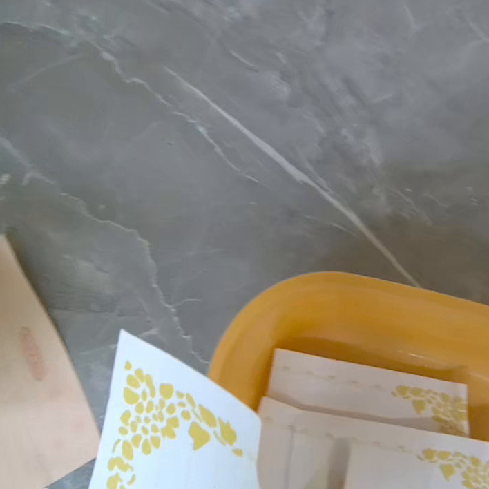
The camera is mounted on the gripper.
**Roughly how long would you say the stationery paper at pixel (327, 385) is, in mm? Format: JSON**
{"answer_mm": 98}

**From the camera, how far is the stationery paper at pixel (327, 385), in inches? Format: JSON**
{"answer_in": 9}

